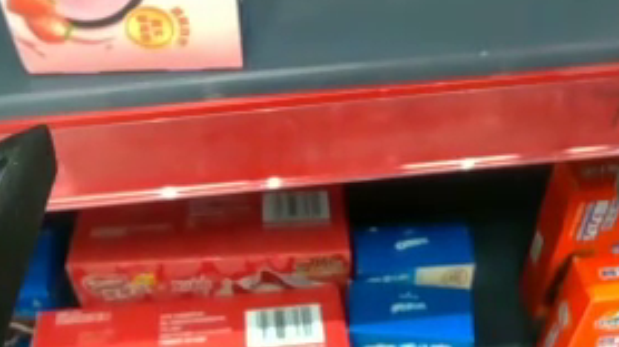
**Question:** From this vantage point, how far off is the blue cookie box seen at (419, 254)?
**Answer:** 60.9 cm.

